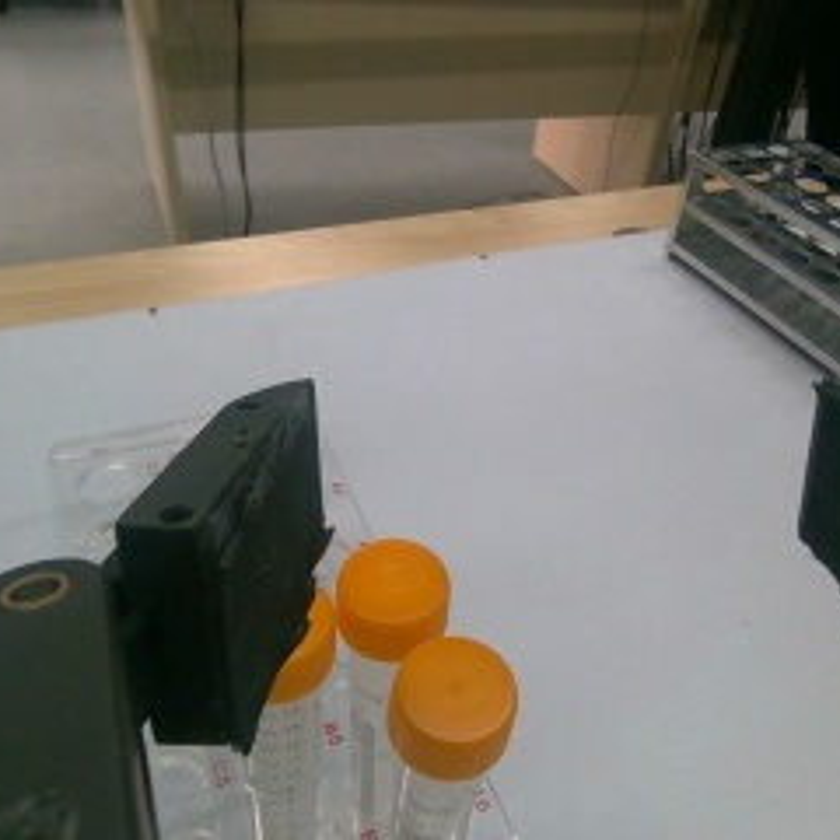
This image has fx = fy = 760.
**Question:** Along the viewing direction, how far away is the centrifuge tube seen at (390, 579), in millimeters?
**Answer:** The centrifuge tube seen at (390, 579) sits about 138 millimeters away.

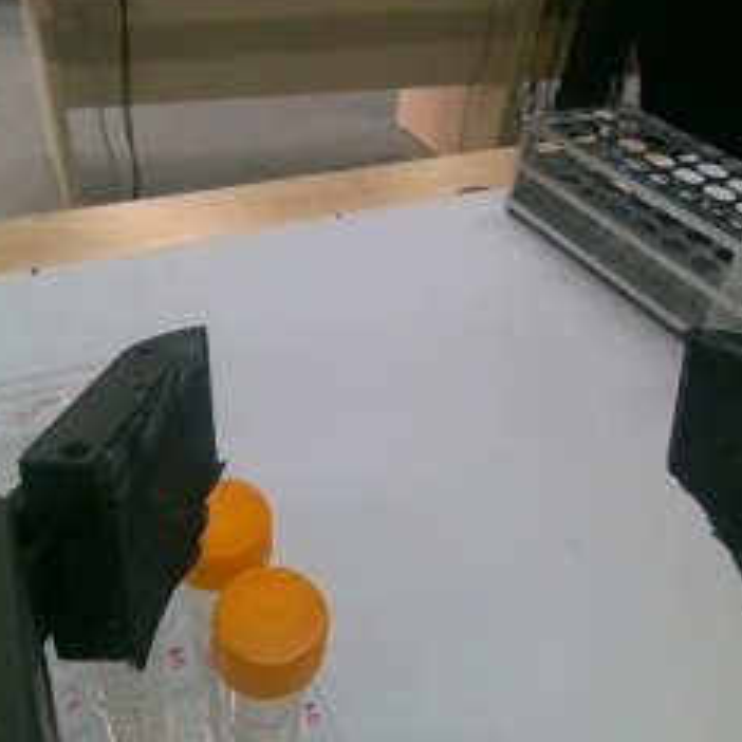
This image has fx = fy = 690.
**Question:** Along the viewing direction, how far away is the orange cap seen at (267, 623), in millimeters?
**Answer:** The orange cap seen at (267, 623) sits about 121 millimeters away.

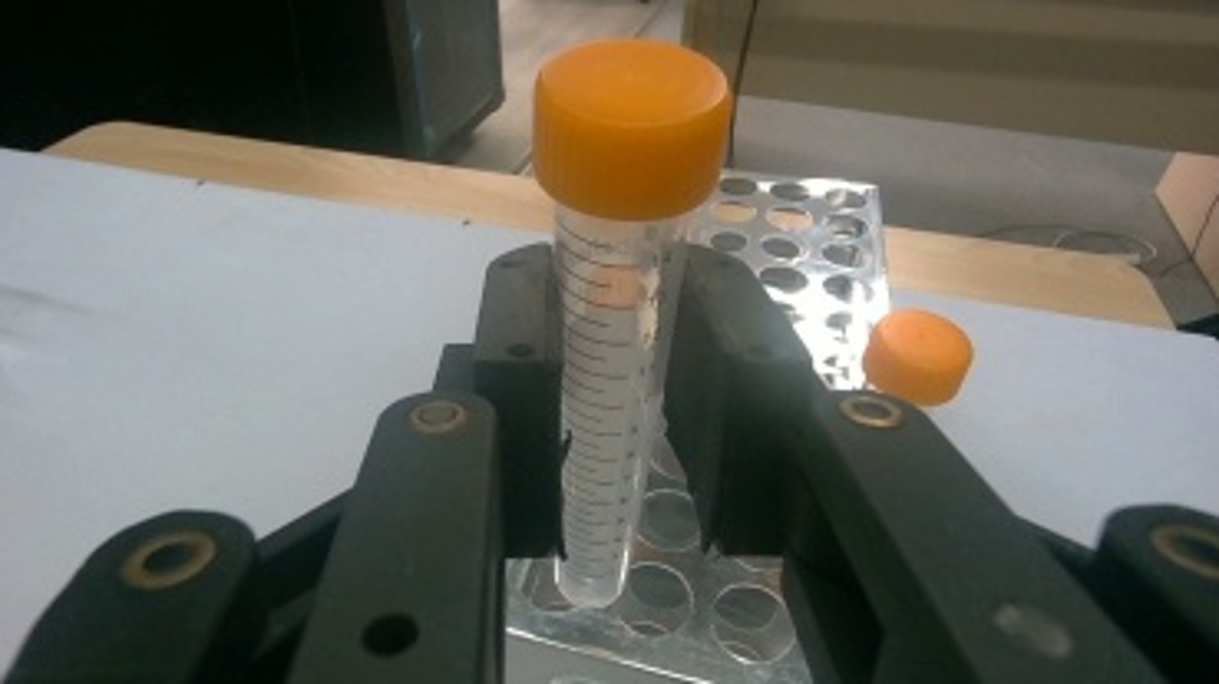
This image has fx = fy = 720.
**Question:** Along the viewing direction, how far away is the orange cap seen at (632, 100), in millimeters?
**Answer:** The orange cap seen at (632, 100) sits about 63 millimeters away.

